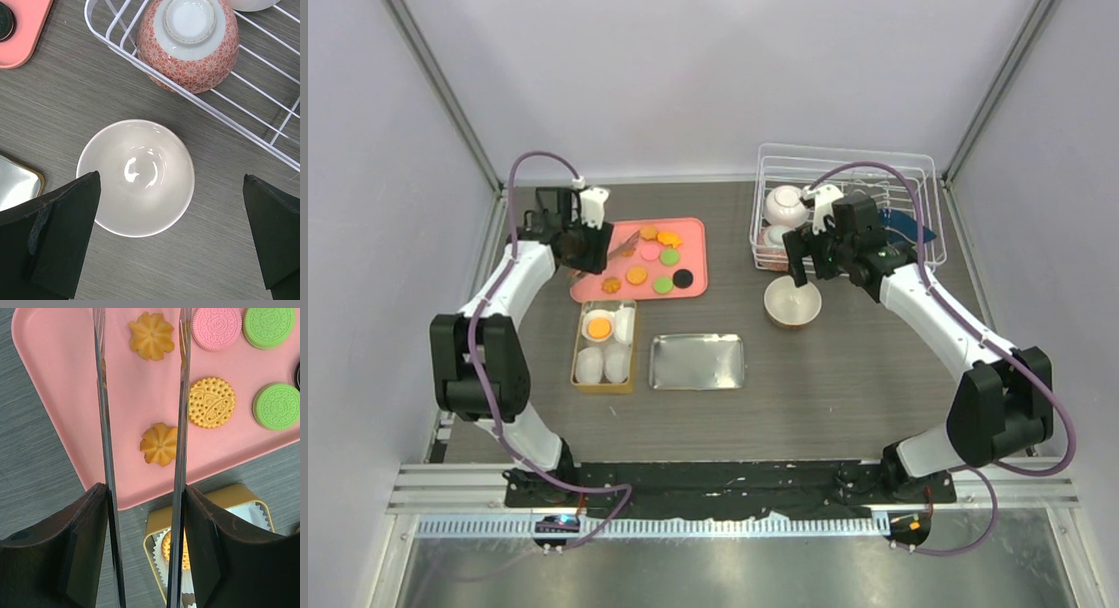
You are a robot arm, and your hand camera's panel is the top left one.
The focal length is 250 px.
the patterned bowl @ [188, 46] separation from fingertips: 142 millimeters.
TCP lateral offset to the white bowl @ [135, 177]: 45 millimeters to the left.
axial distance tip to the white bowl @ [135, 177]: 82 millimeters.
